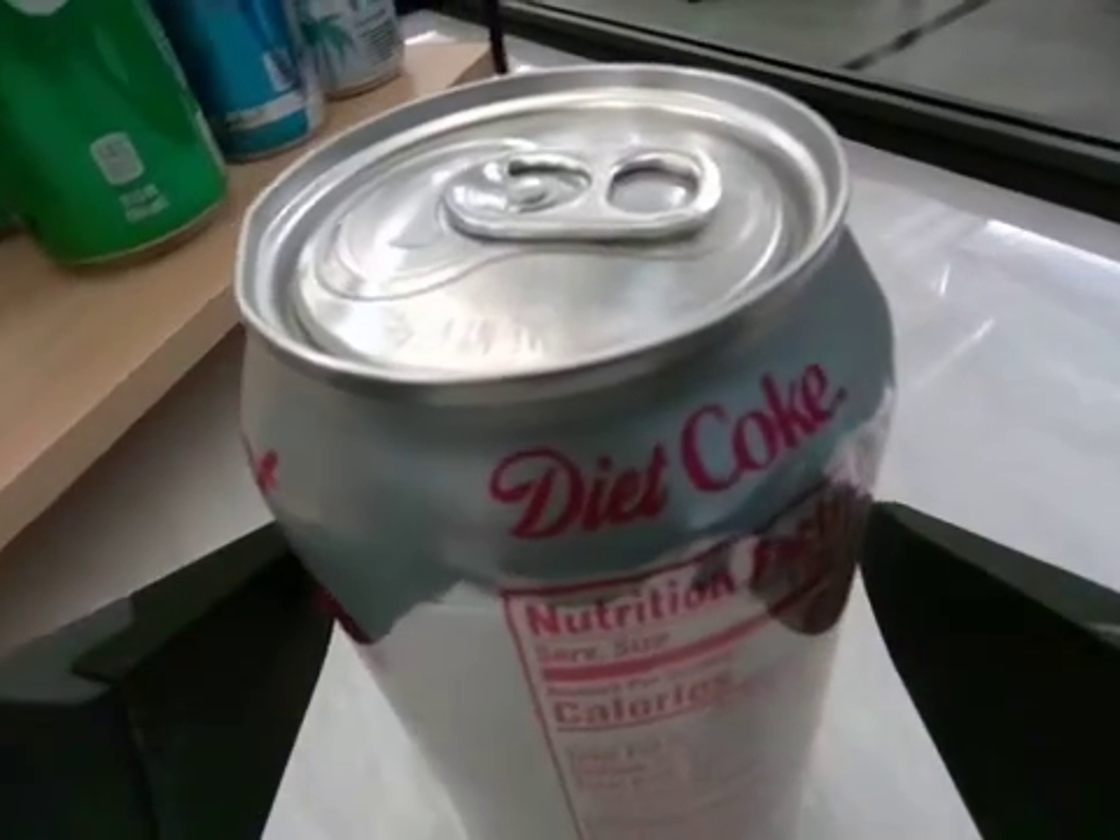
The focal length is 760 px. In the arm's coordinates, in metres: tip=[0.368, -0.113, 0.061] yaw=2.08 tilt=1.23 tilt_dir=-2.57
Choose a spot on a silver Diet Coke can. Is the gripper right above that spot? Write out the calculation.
Silver Diet Coke can: at (563, 444)
Spot straight below the gripper: (609, 548)
Offset right in the image ≈ 0.000 m
Offset up in the image ≈ -0.025 m (measured in the arm's xy plane; from this camera angle, the point appears above the landing spot)
Image right, in the arm's axes = (cos(yaw), sin(yaw)) = (cos(2.08), sin(2.08)) = (-0.487, 0.873)
Image up, in the arm's axes = (-sin(yaw), cos(yaw)) = (-0.873, -0.487)
Move = offset right × image right + offset up × image up = 0.000 × (-0.487, 0.873) + (-0.025) × (-0.873, -0.487) = (0.022, 0.012) m
Goal = tip + move = (0.368, -0.113) + (0.022, 0.012) = (0.390, -0.101) m
Length of the move = √(0.022² + 0.012²) = 0.025 m
Lined up (within 0.02 m)? 0.025 ≥ 0.02, so no
